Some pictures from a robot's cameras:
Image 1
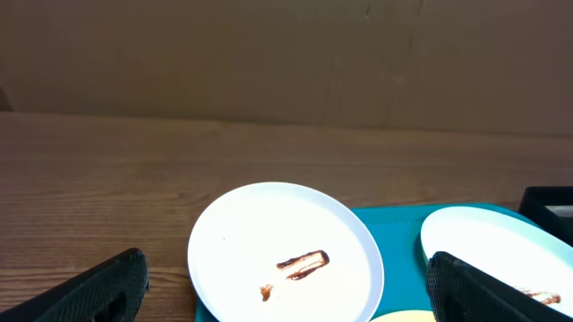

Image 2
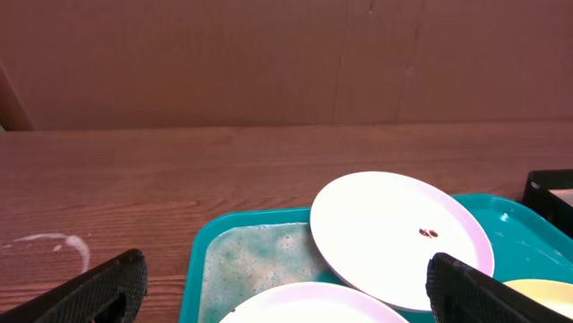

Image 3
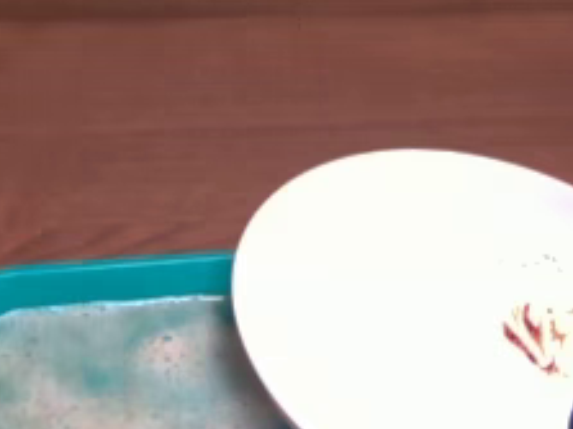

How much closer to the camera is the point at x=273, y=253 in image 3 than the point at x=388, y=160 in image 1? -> 171mm
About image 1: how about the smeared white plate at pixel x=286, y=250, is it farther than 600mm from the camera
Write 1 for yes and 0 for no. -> 0
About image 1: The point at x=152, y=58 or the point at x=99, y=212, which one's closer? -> The point at x=99, y=212
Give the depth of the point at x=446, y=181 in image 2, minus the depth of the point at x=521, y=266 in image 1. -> 130mm
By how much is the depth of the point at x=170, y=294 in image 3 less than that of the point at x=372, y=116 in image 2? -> 282mm
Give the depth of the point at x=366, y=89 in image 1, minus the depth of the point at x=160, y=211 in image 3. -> 184mm
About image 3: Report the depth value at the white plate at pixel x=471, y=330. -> 355mm
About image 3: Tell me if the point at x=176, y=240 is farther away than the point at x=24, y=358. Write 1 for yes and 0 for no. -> 1
